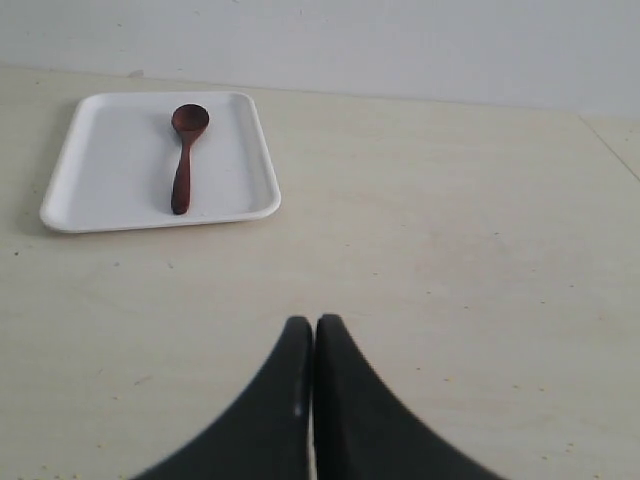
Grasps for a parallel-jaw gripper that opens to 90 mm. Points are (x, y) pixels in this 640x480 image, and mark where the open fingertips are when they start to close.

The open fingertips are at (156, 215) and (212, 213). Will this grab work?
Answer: No

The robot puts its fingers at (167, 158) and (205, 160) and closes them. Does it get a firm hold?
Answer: Yes

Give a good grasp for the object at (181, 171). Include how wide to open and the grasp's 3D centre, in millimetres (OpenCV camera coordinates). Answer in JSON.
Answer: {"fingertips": [[170, 158], [202, 159]], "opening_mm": 31, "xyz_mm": [-132, -61, 498]}

